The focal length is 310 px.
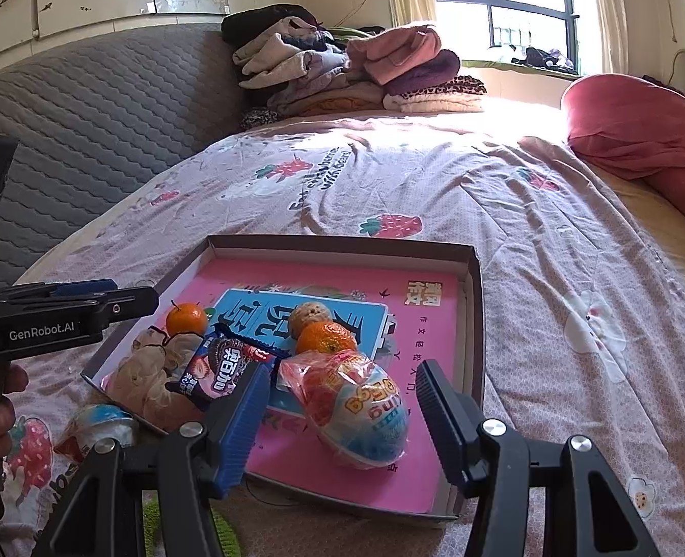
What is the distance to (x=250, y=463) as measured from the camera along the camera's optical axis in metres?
0.163

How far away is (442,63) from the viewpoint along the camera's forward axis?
869mm

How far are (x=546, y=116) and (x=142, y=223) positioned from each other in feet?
4.051

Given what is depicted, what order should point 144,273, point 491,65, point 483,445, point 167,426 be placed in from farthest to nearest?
point 491,65
point 144,273
point 167,426
point 483,445

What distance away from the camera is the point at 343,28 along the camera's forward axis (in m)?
1.406

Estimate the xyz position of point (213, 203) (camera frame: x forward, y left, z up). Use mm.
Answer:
(497, 222, 131)

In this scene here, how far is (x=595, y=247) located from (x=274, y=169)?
1.791ft

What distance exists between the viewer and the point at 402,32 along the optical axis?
0.848 meters

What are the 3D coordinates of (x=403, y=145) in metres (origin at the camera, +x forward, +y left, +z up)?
(0.586, -0.122, 0.270)

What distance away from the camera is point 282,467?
16.1cm

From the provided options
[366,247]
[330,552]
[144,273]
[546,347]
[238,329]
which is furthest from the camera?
[144,273]

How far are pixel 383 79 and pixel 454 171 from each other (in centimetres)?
69.7

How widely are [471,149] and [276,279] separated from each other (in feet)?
1.507

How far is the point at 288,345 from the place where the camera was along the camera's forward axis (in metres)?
0.239

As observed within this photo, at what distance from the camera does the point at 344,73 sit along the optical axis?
3.527ft

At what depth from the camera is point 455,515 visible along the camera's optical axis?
0.103m

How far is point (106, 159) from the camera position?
0.655 m

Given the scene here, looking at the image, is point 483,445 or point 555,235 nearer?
point 483,445

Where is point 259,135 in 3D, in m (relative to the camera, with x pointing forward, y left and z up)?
(0.859, 0.252, 0.436)

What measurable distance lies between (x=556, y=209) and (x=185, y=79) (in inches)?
48.03

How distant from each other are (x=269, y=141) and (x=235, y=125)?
1.829ft

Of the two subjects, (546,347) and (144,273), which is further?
(144,273)
